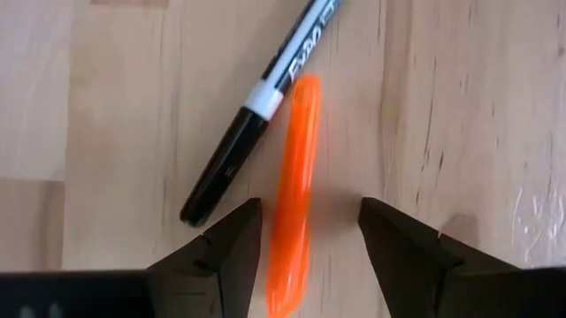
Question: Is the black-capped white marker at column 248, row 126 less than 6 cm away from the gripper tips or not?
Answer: Yes.

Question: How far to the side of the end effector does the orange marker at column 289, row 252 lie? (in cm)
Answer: left by 1

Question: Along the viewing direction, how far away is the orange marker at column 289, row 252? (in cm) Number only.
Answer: 10

